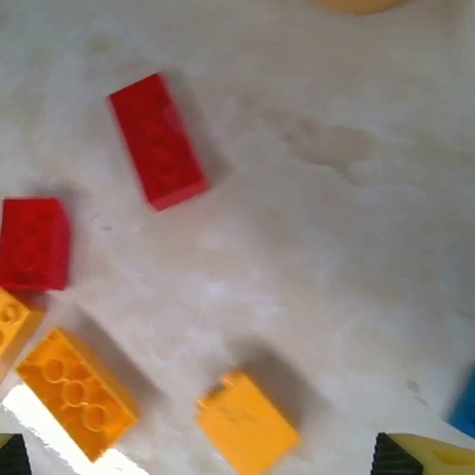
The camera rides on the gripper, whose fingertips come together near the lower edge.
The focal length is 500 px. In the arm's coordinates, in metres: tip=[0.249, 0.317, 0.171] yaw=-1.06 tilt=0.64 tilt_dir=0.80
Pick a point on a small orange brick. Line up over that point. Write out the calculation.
Small orange brick: pixel (246, 424)
Where the gripper would land: (259, 396)
Gap right in the picture ≈ -0.005 m
Gap up in the picture ≈ -0.012 m
Picture right, in the arm's axes = (cos(yaw), sin(yaw)) = (cos(-1.06), sin(-1.06)) = (0.489, -0.872)
Picture up, in the arm's axes = (-sin(yaw), cos(yaw)) = (0.872, 0.489)
Move = gap right × picture right + gap up × picture up = -0.005 × (0.489, -0.872) + (-0.012) × (0.872, 0.489) = (-0.013, -0.002) m
New position = tip + move = (0.249, 0.317) + (-0.013, -0.002) = (0.236, 0.315) m
Distance to move = √((-0.013)² + (-0.002)²) = 0.013 m
Already lined up (within 0.02 m)? 0.013 < 0.02, so yes
